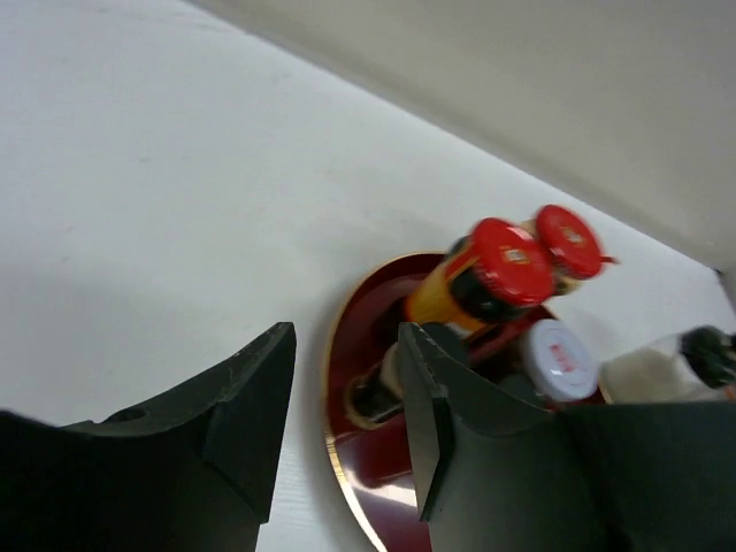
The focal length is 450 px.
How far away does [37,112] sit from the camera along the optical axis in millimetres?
347

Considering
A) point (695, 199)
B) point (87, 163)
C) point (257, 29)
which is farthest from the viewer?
point (695, 199)

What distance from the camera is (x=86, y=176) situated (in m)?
0.338

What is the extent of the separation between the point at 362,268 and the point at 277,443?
290 millimetres

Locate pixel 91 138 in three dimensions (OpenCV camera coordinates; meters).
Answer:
(-0.216, -0.116, 0.357)

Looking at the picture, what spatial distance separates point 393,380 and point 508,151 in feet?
1.609

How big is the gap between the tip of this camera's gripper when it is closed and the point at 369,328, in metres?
0.230

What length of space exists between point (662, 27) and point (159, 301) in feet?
1.934

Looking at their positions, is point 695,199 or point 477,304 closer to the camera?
point 477,304

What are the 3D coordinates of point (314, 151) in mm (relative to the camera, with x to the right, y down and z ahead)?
(-47, -137, 467)

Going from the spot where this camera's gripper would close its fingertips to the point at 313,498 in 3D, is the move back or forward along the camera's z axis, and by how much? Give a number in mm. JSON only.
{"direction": "forward", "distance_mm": 144}

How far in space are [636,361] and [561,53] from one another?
36.6 centimetres

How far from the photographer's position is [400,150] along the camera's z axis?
1.764ft

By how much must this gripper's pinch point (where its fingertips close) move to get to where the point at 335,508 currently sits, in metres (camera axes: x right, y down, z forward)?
(-0.011, 0.134, 0.146)

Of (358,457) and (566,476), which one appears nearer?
(566,476)

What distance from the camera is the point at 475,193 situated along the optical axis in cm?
56.2

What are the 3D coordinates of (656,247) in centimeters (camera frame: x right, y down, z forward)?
(48.1, -5.6, 72.0)

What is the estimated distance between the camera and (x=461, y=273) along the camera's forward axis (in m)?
0.286

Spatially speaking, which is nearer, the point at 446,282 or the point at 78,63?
the point at 446,282

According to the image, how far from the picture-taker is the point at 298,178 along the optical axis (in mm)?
436

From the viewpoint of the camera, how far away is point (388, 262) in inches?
15.49

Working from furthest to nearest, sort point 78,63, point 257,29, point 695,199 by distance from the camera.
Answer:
point 695,199, point 257,29, point 78,63

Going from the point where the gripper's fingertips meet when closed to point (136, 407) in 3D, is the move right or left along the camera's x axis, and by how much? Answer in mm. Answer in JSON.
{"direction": "left", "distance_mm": 35}

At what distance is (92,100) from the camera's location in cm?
37.6

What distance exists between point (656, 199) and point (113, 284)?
29.49 inches

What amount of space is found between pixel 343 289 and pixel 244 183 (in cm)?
13.1

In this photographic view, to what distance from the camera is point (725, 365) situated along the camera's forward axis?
0.399m
